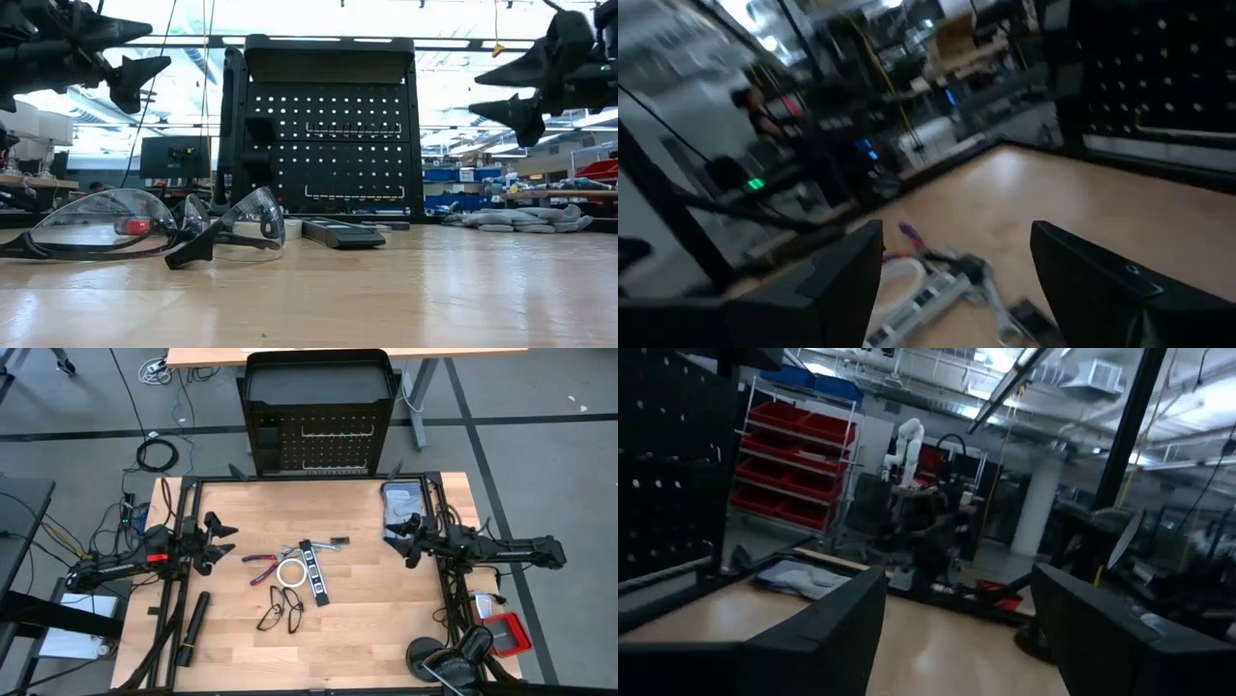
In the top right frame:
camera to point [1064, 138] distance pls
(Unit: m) That's 0.590 m.
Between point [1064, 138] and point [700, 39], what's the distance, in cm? Looks like 453.3 cm.
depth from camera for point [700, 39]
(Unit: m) I'd say 3.654 m.
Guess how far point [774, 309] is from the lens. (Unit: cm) 4.5 cm from the camera.
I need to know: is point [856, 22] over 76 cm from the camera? yes
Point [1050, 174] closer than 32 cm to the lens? no
